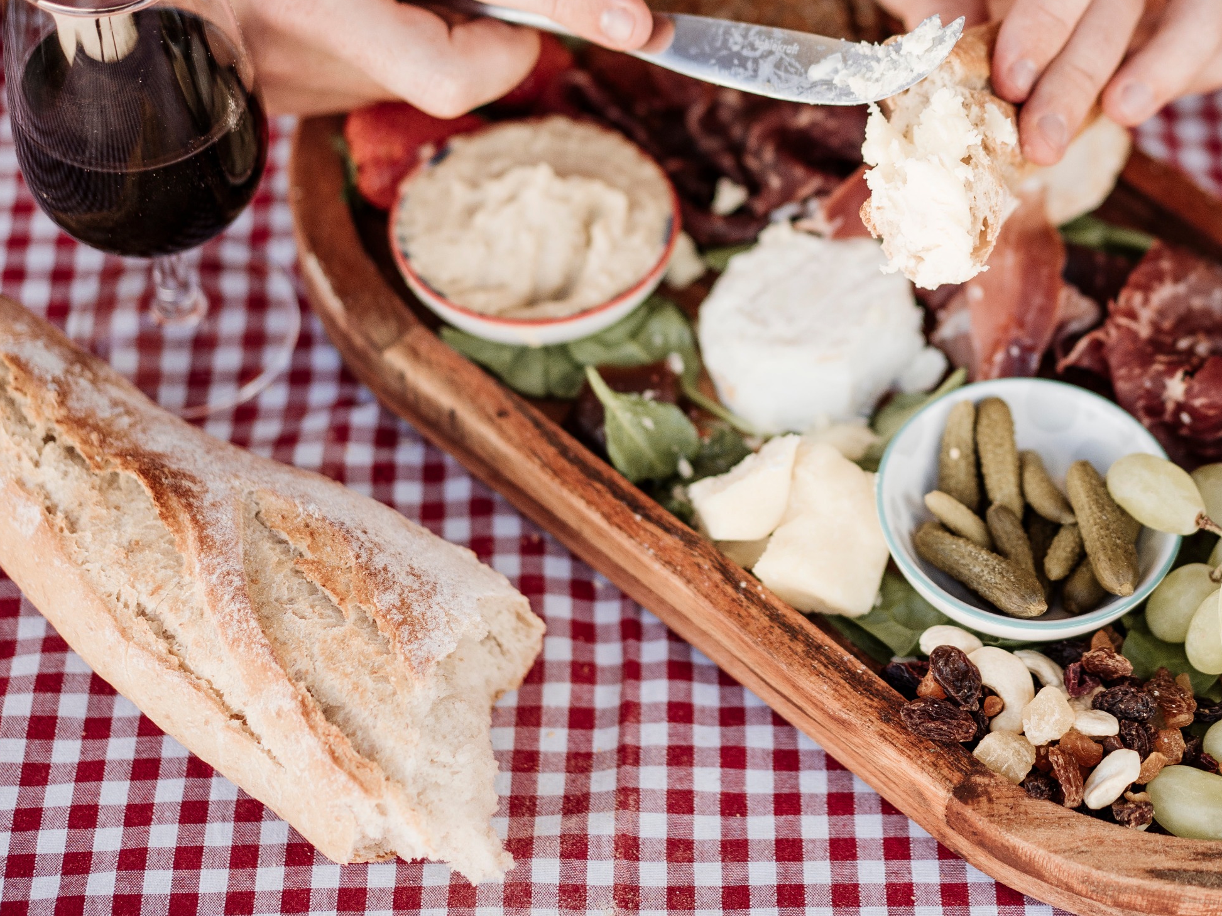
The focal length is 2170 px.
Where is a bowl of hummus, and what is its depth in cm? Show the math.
Position in the image: (534, 231)
Endpoints: (391, 242), (677, 220)
Size in pixels = √((677 - 391)² + (242 - 220)²) = 287 px
Real size ≈ 9.3 cm
Distance = focal length × real size / size in pixels = 2170 × 9.3 / 287 = 70.3 cm
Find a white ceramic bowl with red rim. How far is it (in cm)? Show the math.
Position in the image: (540, 327)
Endpoints: (411, 289), (668, 263)
Size in pixels = √((668 - 411)² + (289 - 263)²) = 258 px
Real size ≈ 8.1 cm
Distance = focal length × real size / size in pixels = 2170 × 8.1 / 258 = 68.1 cm
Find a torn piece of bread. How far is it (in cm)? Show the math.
Position in the image: (943, 169)
Endpoints: (920, 286), (967, 31)
Size in pixels = √((967 - 920)² + (286 - 31)²) = 259 px
Real size ≈ 7.3 cm
Distance = focal length × real size / size in pixels = 2170 × 7.3 / 259 = 61.2 cm
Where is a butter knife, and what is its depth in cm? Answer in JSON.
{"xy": [754, 52], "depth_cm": 64.2}
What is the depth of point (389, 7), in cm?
67.3
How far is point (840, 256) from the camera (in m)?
0.70
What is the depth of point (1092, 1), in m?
0.68
